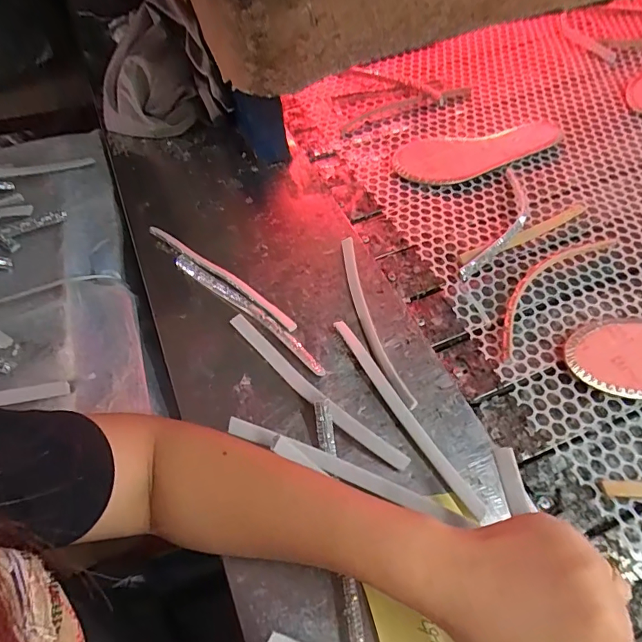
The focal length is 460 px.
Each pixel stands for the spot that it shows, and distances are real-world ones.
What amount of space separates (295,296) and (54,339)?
0.796 feet

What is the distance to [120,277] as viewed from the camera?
505mm

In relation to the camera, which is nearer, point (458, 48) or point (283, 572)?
point (283, 572)

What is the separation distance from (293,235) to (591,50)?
0.594 meters

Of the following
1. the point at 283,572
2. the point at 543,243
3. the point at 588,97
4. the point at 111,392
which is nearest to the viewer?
the point at 283,572

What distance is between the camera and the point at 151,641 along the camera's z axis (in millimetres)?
430

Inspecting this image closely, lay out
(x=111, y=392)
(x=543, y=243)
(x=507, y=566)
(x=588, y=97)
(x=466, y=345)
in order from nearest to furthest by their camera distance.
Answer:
(x=507, y=566) < (x=111, y=392) < (x=466, y=345) < (x=543, y=243) < (x=588, y=97)

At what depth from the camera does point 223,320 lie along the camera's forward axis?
0.451 meters

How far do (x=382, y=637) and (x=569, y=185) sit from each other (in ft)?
1.756

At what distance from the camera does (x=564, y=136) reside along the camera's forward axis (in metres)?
0.617

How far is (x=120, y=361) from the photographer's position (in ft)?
1.432

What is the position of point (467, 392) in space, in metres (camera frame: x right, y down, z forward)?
(0.141, 0.068, 0.438)

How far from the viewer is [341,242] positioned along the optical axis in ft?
1.624

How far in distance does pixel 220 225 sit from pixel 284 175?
112 millimetres

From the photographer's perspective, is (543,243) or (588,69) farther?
(588,69)

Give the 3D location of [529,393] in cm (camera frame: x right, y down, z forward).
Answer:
(19.8, 6.9, 43.3)

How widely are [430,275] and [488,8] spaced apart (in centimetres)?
28.9

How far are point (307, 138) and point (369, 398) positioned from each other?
1.346ft

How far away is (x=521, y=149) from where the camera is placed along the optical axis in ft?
1.967

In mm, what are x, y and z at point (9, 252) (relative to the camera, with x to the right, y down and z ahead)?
(-359, -79, 525)

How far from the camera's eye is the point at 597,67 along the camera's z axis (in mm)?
691

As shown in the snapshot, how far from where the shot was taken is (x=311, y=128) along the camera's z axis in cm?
66.0

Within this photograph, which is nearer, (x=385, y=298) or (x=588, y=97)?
(x=385, y=298)
